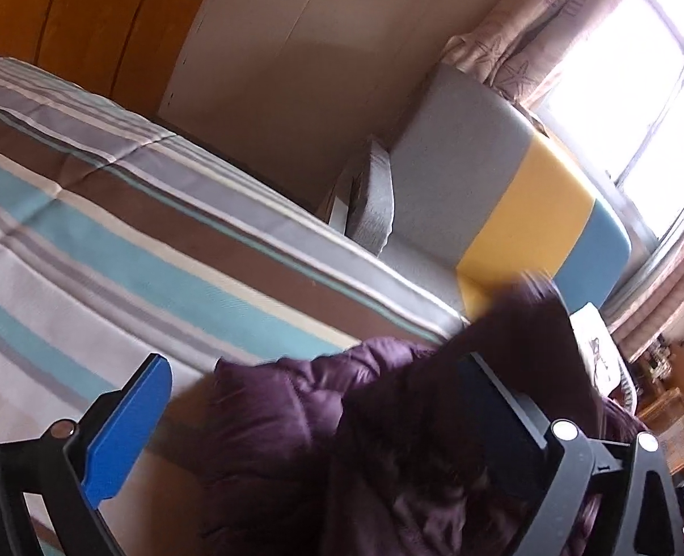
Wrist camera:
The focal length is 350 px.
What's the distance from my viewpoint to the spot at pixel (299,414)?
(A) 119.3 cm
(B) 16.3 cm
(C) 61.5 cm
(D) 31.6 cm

B

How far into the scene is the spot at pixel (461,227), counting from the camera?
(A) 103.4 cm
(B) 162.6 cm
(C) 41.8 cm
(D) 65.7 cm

A

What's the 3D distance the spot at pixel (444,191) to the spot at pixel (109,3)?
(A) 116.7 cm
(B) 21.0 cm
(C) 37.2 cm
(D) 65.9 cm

A

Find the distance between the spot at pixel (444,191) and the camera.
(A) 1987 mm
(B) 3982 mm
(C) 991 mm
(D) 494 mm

C

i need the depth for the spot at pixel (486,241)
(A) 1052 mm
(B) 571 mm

A

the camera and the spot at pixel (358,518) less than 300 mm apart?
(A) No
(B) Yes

B

